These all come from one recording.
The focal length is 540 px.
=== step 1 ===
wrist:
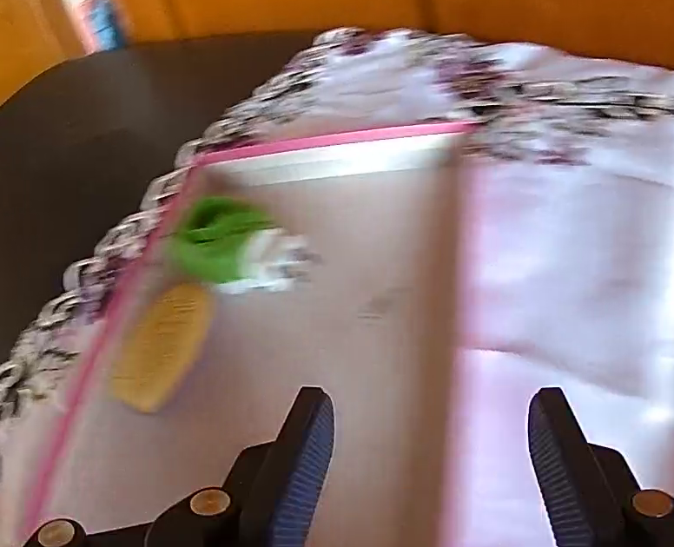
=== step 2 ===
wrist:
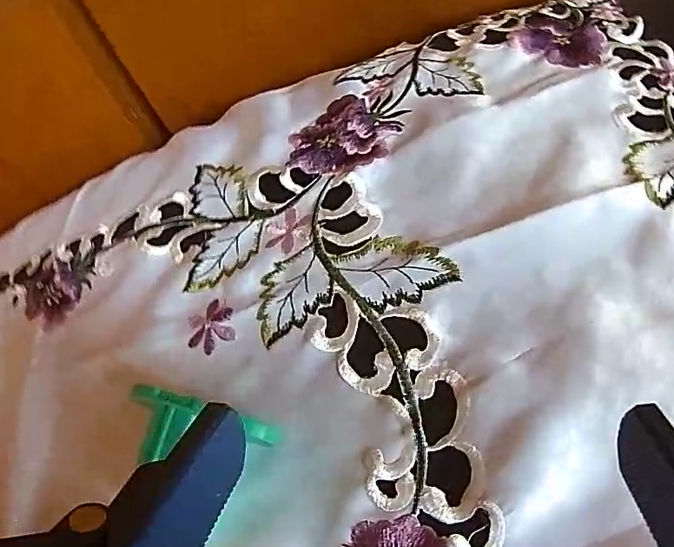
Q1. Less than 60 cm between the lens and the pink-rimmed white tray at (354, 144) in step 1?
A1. Yep.

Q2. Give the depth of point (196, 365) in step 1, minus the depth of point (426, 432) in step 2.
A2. 7.7 cm.

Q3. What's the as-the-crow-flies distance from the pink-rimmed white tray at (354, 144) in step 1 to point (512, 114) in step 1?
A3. Around 11.2 cm.

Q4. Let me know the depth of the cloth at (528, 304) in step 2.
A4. Around 19.9 cm.

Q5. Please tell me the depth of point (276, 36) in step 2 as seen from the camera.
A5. Around 35.9 cm.

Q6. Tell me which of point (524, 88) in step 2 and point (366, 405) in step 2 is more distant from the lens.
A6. Point (524, 88) in step 2.

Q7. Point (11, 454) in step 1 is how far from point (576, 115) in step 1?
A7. Around 41.8 cm.

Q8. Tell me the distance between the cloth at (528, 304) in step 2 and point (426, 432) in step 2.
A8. Around 6.4 cm.

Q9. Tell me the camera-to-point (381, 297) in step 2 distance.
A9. Around 22.7 cm.

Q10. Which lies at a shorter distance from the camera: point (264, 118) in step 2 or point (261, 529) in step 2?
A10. Point (261, 529) in step 2.

